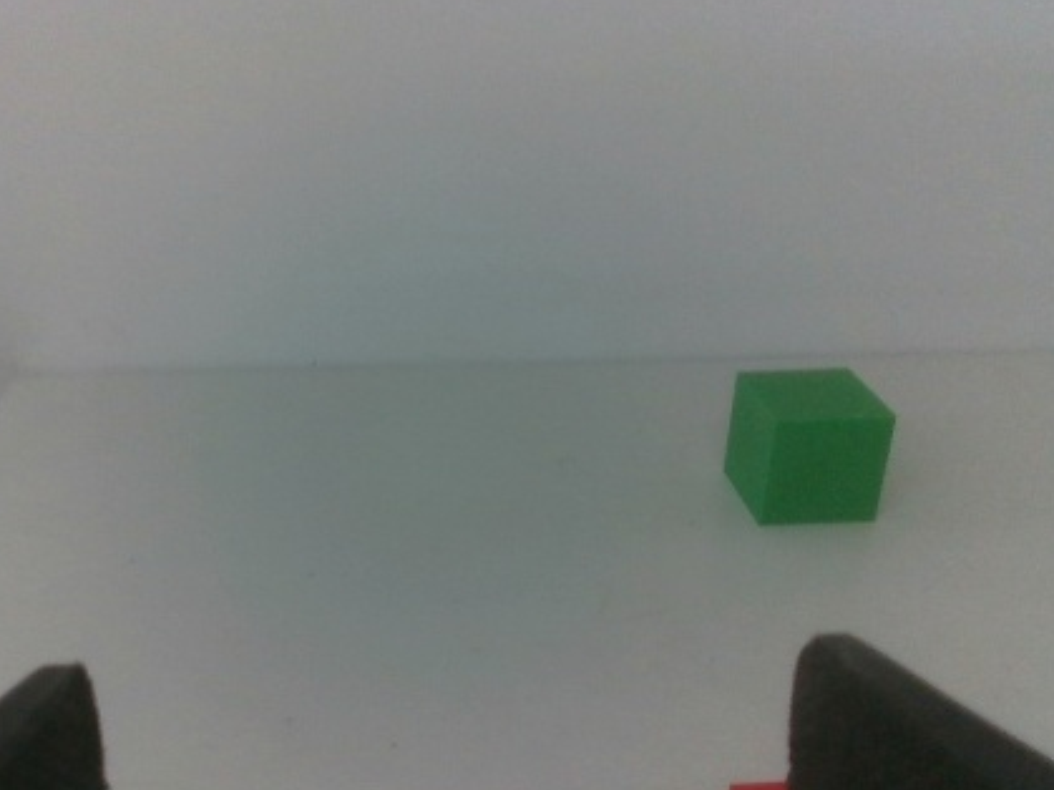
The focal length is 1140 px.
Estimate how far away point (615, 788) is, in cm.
35.5
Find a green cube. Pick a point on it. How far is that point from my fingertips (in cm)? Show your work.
Where the fingertips would meet: pixel (468, 722), depth: about 11.9 cm
Green cube: pixel (813, 426), depth: about 46.9 cm
Forward = object depth - fingertip depth = 46.9 - 11.9 = 35.0 cm
Right of the fingertips: about 15.3 cm
Down from the fingertips: about -3.8 cm
Distance = sqrt(forward^2 + right^2 + down^2) = sqrt(35.0^2 + 15.3^2 + (-3.8)^2) = 38.4 cm
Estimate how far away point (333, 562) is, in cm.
47.4
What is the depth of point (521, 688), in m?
0.399
